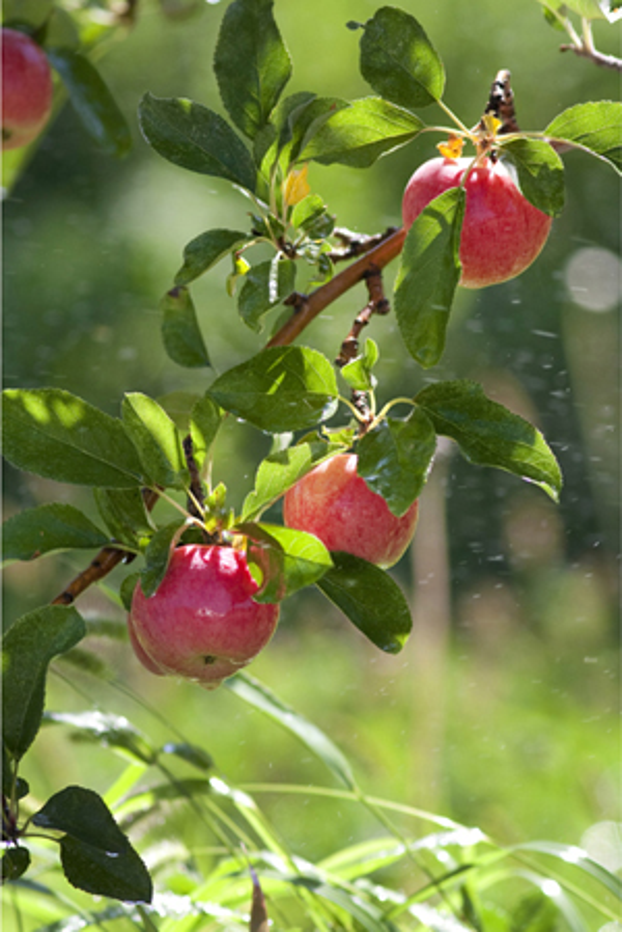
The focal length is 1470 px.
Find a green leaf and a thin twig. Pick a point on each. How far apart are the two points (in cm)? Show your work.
Green leaf: at (430, 277), depth ~ 63.3 cm
Thin twig: at (280, 339), depth ~ 71.3 cm
Difference across the image ~ 6.9 cm
Depth difference = 71.3 - 63.3 = 8.0 cm
Total distance = sqrt(difference across the image**2 + depth difference**2) = sqrt(6.9**2 + 8.0**2) = 10.6 cm
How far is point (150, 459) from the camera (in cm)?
65.5
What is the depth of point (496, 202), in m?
0.677
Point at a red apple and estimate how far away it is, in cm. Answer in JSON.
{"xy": [484, 218], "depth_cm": 67.4}
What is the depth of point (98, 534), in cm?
68.0
